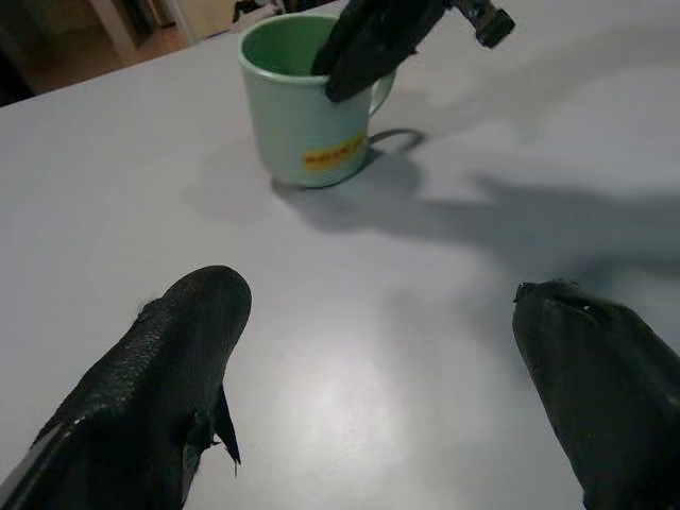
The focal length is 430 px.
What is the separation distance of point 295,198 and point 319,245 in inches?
1.90

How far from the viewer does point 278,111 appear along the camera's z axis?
237 millimetres

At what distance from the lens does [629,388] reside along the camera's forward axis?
0.065 meters

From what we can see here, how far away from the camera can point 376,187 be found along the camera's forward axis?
0.273m

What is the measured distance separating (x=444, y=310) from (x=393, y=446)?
0.220ft

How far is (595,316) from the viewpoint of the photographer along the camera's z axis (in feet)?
0.244

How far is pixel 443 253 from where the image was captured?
0.757 ft

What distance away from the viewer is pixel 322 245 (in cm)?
24.6

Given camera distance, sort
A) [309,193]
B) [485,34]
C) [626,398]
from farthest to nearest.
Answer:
[309,193] → [485,34] → [626,398]

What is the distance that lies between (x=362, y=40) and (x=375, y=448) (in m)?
0.178

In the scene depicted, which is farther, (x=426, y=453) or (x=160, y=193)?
(x=160, y=193)

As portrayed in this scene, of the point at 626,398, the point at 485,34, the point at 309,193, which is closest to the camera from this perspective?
the point at 626,398

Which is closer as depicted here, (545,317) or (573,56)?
(545,317)

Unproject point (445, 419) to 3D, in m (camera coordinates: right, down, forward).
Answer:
(0.042, 0.068, 0.178)

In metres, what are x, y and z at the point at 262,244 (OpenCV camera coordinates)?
(-0.047, -0.006, 0.255)

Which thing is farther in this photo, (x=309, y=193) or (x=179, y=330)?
(x=309, y=193)

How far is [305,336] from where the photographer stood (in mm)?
214

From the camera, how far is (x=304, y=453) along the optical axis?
18.0cm

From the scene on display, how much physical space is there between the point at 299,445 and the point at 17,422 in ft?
0.453

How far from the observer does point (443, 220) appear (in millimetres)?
246

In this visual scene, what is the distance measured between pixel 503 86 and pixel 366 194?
151 mm

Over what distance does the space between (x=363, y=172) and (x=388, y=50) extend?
99 mm

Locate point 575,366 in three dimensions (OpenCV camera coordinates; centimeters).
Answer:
(4.2, 2.0, 7.7)
